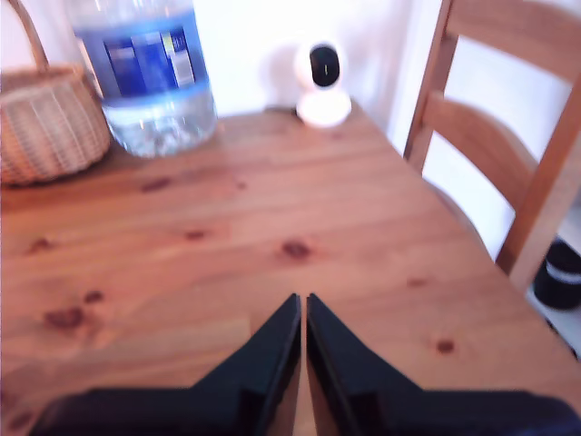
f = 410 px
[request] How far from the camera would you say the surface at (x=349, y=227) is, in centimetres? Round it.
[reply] 39 cm
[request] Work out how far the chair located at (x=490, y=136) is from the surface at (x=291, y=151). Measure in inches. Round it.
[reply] 9 in
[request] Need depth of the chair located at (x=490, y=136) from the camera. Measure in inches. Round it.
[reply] 18 in
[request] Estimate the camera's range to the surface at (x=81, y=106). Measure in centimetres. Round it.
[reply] 52 cm
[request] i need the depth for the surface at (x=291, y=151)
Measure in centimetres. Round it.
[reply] 55 cm
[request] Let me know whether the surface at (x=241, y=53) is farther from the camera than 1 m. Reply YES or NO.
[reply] NO
